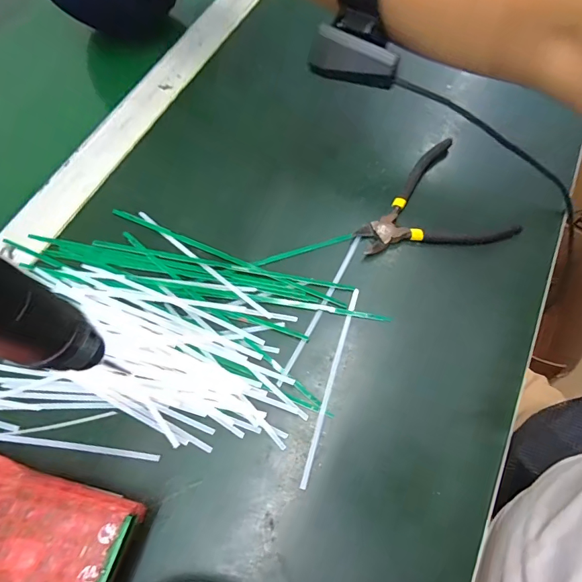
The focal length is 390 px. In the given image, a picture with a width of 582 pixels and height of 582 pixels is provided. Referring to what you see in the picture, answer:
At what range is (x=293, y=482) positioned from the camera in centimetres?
26.3

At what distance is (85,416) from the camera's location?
0.955ft

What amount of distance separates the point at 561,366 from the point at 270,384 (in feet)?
2.033

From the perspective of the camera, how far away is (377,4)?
0.976 feet

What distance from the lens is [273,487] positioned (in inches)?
10.33

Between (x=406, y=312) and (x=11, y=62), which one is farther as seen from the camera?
(x=11, y=62)

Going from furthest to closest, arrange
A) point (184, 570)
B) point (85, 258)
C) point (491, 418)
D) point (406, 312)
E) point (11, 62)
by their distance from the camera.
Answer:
point (11, 62) > point (85, 258) > point (406, 312) > point (491, 418) > point (184, 570)

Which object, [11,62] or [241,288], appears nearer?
[241,288]

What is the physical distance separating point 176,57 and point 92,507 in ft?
1.383

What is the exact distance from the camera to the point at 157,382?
0.960 feet

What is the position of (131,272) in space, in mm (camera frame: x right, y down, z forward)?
(-124, -11, 338)

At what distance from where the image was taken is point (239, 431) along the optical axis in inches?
10.97

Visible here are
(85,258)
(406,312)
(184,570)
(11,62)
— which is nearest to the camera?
(184,570)

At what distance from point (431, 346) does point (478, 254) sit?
0.322 ft

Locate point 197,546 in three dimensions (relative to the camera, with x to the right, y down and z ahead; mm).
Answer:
(-59, 166, 250)

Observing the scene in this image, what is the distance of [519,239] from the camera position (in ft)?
1.090

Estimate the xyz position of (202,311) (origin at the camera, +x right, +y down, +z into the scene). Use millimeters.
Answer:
(-66, 18, 317)

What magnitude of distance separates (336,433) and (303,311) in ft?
0.324

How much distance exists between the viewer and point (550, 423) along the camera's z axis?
0.401m

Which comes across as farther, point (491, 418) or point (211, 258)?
point (211, 258)

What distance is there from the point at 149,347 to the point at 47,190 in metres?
0.183

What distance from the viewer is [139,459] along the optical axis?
0.905ft

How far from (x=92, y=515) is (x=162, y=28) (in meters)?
0.470
